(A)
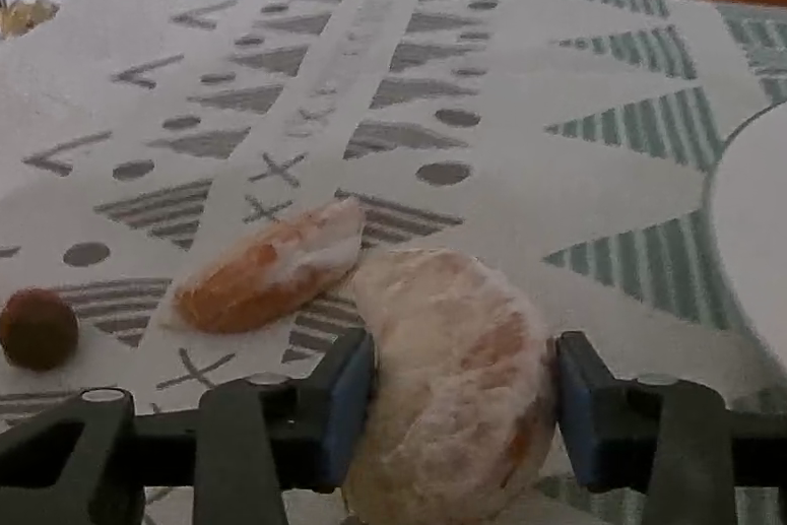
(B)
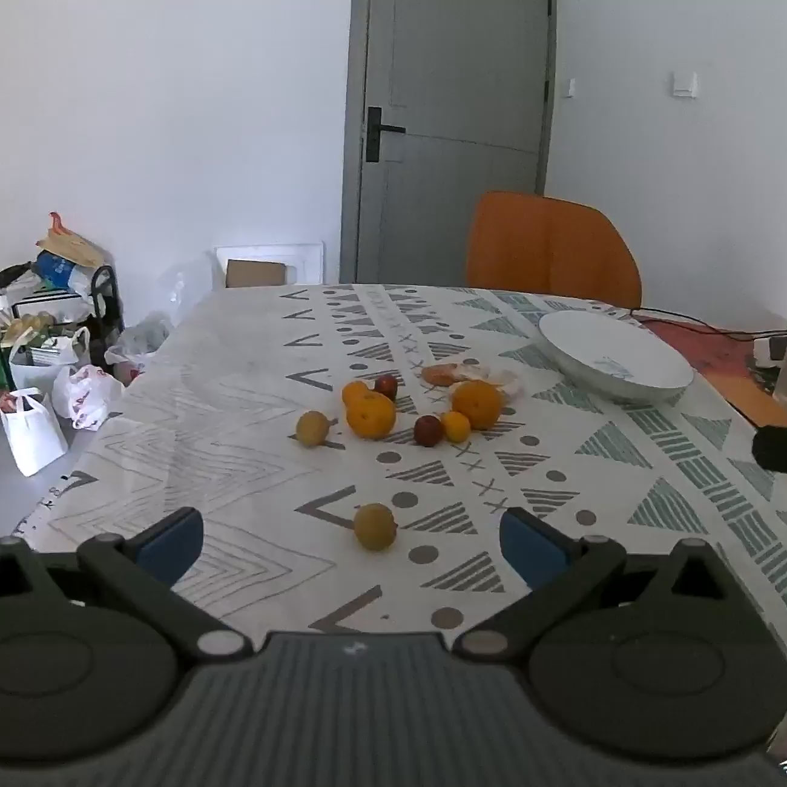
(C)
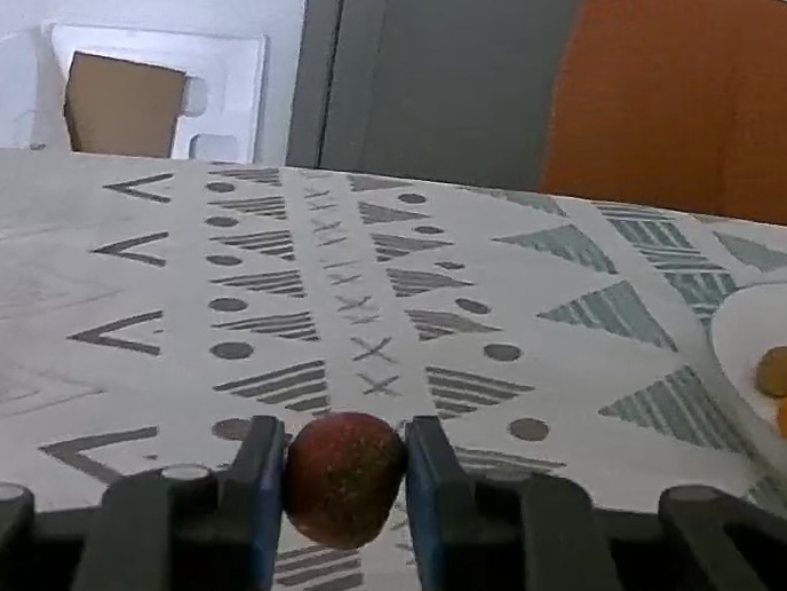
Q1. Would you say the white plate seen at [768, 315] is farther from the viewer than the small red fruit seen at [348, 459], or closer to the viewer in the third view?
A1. Farther

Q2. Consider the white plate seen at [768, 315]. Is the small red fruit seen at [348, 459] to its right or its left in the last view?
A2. Left

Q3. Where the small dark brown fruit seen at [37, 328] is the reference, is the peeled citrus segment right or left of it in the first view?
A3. Right

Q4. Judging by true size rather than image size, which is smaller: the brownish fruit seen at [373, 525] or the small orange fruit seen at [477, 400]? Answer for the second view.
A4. The brownish fruit

